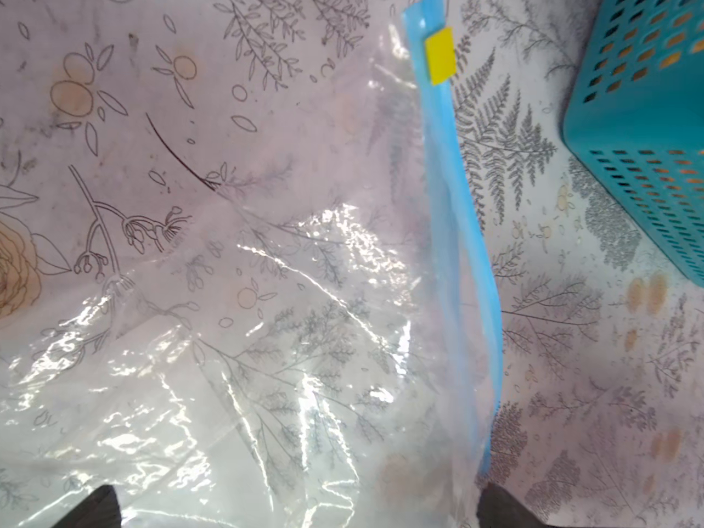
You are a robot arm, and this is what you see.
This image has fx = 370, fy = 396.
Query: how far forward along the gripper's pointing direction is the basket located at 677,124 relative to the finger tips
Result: Still 0.140 m.
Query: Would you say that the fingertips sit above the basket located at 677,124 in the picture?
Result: No.
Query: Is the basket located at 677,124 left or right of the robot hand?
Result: Confirmed: right.
